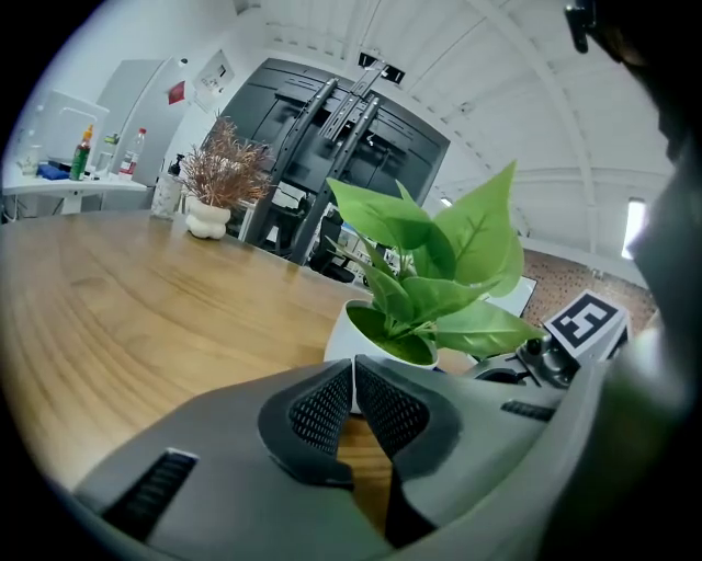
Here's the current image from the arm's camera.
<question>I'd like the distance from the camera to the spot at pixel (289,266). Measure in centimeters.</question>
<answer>The spot at pixel (289,266) sits about 44 cm away.</answer>
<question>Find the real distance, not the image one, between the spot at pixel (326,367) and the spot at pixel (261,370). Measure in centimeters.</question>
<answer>About 9 cm, straight-line.</answer>
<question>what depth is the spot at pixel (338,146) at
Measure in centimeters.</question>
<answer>62 cm, roughly.</answer>
